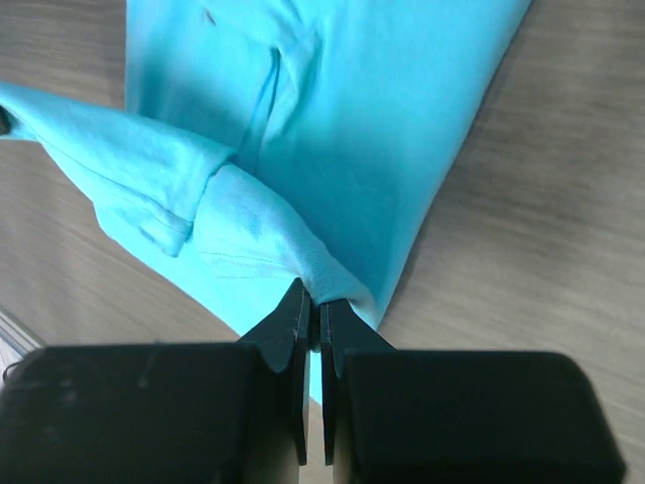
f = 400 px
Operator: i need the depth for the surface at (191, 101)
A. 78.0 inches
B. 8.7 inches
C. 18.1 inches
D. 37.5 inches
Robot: B
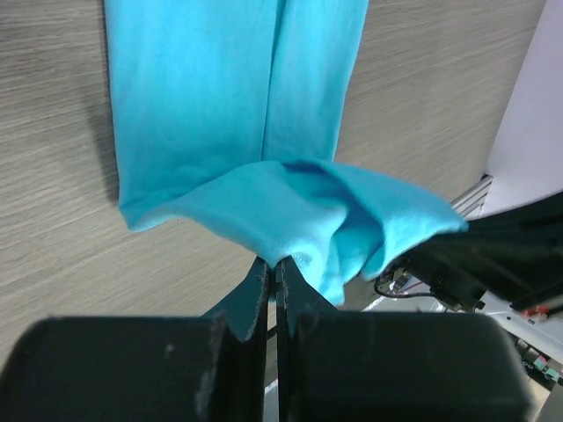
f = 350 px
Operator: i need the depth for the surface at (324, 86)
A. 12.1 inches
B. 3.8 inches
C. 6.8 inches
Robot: A
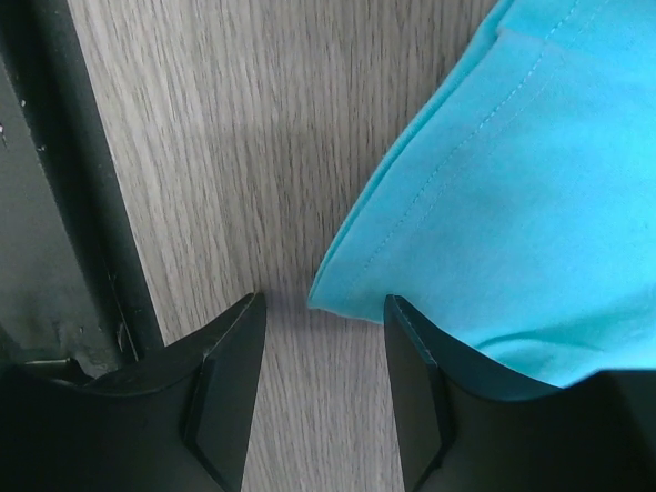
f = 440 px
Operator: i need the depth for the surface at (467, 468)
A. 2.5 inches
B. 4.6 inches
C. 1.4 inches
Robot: A
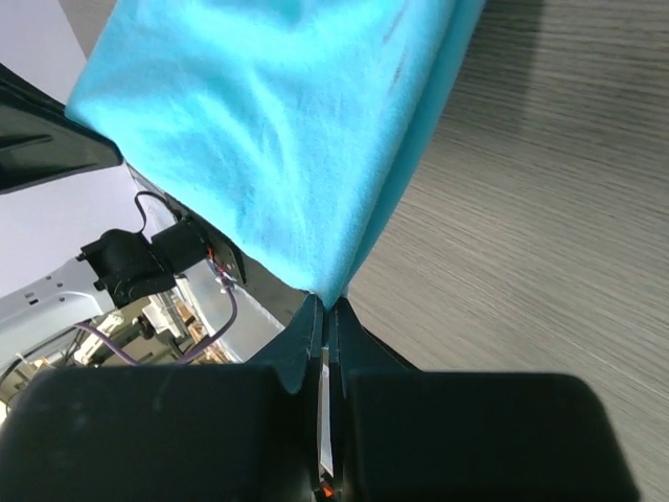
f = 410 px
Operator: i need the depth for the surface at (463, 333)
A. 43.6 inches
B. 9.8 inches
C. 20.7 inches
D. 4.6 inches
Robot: B
